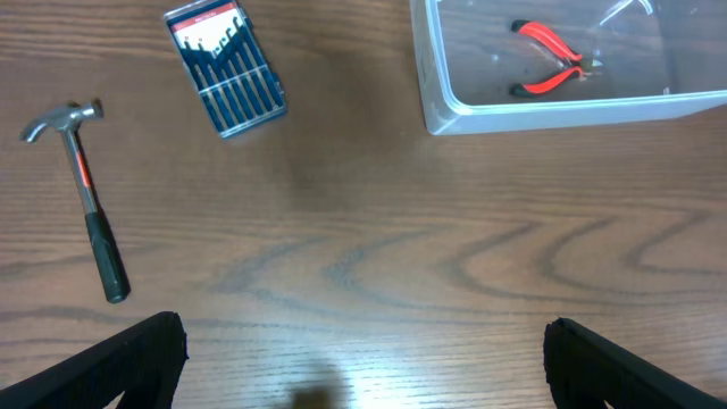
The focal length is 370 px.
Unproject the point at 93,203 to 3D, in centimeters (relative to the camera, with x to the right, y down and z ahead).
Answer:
(-24.4, -0.1, 32.7)

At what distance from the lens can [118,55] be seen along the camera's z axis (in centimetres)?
35.0

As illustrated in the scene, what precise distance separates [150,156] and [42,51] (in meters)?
0.142

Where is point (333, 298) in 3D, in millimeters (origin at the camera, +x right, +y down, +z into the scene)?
(-30, 87, 343)

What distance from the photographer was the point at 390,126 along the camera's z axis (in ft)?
1.213

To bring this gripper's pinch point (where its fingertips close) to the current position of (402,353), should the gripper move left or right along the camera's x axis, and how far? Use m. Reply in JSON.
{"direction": "right", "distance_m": 0.035}

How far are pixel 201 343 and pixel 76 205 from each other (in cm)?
16.9

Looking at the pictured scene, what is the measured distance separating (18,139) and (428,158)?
1.245 feet

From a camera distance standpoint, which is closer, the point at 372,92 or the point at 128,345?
the point at 128,345

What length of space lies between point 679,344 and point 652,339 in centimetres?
3.1

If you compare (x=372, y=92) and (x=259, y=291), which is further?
(x=372, y=92)

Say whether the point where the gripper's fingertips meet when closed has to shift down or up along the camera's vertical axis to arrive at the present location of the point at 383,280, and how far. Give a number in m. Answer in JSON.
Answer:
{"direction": "down", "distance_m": 0.037}

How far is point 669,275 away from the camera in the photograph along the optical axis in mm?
383

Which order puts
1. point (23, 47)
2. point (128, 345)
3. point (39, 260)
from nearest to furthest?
point (128, 345) < point (39, 260) < point (23, 47)

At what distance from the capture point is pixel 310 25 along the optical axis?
14.72 inches

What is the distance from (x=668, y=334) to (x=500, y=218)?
21.2 cm

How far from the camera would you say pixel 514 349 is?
1.166 ft

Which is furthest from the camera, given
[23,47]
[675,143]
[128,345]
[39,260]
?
[675,143]

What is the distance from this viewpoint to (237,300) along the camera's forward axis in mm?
334

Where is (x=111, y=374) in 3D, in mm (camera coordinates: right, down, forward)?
(-49, 32, 70)

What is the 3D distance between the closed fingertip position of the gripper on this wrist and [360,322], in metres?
0.259

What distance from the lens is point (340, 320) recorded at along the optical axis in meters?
0.341

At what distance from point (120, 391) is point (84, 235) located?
32.6 cm

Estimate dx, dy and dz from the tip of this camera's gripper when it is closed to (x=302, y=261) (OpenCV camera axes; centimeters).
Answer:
(-5.8, 1.9, 24.9)

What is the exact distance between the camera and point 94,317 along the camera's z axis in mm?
320

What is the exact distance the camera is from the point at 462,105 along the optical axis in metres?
0.279
